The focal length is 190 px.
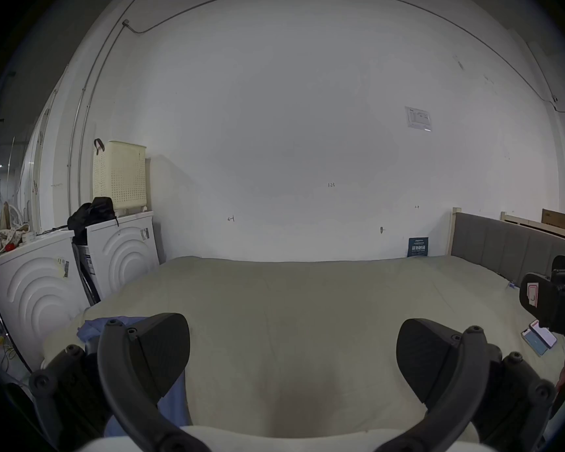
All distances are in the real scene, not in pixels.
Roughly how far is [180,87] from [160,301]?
4.908ft

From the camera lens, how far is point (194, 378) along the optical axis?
309 mm

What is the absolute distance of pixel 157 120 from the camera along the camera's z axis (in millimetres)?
1130

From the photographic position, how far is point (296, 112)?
3.365 feet

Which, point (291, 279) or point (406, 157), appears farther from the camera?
point (406, 157)

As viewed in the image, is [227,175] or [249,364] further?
[227,175]

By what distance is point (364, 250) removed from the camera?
111.7cm

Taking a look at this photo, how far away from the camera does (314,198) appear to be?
43.43 inches

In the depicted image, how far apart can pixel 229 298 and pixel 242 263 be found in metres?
0.419

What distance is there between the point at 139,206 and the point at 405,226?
1867 millimetres

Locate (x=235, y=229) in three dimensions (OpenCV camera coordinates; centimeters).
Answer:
(-30.6, 2.2, 118.9)

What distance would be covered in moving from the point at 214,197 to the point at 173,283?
0.607m

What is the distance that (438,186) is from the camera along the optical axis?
979 mm

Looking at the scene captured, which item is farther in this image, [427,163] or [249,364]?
[427,163]

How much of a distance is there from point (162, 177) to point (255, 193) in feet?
2.503

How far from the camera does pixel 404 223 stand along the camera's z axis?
41.63 inches

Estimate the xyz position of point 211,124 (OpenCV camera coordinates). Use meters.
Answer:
(-0.493, -0.693, 1.094)

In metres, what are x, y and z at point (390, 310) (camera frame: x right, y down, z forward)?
(0.373, 0.297, 0.530)

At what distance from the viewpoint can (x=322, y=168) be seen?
3.510 ft

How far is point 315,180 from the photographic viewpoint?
1.085 m

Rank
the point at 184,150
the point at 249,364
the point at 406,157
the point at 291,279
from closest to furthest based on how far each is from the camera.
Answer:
the point at 249,364 → the point at 291,279 → the point at 406,157 → the point at 184,150

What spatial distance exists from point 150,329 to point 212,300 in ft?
2.315

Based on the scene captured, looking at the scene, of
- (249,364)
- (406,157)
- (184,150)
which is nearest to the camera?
(249,364)
